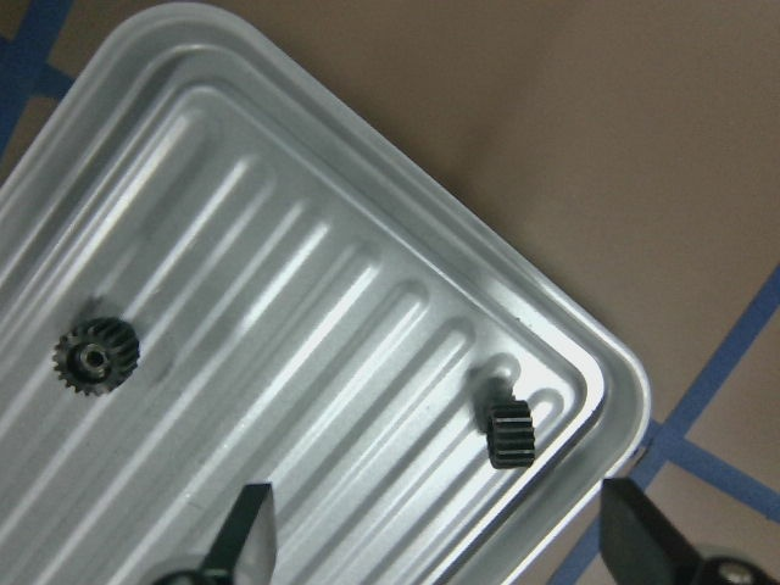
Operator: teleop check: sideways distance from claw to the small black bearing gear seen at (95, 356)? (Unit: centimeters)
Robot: Left 11.9 centimeters
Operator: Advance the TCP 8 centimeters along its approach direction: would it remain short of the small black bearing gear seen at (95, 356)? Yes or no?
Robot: No
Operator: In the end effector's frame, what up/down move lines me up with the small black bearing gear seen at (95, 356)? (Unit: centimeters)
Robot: Up 2.9 centimeters
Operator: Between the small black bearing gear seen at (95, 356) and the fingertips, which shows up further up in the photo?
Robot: The small black bearing gear seen at (95, 356)
